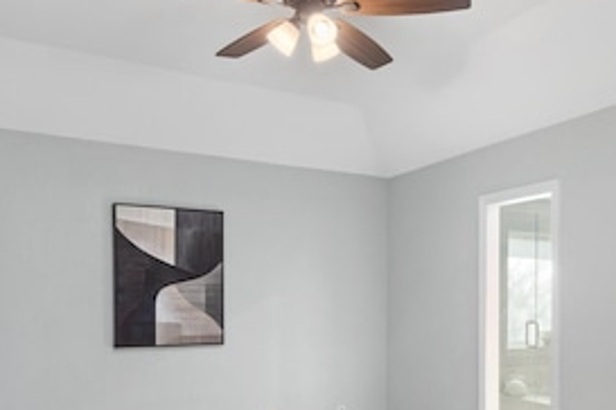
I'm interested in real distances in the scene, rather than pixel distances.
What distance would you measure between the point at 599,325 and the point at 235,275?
9.02 ft

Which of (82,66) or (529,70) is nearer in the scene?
(529,70)

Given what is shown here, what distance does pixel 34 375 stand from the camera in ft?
14.6

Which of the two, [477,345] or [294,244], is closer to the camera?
[477,345]

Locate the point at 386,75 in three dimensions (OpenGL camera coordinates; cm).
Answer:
(56, 85, -447)

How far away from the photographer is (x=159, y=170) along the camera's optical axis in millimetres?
4956

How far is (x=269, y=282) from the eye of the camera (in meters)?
5.19

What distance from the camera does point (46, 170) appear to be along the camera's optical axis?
184 inches

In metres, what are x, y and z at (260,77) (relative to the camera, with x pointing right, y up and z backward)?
(-0.29, 0.84, -4.66)

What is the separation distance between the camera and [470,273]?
4.56 m

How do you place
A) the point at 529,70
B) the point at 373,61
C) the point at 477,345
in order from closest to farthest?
the point at 373,61 → the point at 529,70 → the point at 477,345

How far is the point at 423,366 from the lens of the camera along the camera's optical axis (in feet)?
16.4

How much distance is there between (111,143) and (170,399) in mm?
1877

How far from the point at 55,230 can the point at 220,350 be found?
141cm

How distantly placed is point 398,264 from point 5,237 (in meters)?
2.90

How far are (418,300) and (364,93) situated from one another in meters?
1.68

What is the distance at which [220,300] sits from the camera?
497 cm

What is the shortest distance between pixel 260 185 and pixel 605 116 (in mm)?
2678

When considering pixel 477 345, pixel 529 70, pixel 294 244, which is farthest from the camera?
pixel 294 244

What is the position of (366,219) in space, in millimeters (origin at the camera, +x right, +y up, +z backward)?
(532, -144, -5599)

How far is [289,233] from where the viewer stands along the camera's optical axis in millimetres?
5315

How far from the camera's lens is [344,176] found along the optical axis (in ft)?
18.3

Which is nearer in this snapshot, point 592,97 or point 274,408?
point 592,97
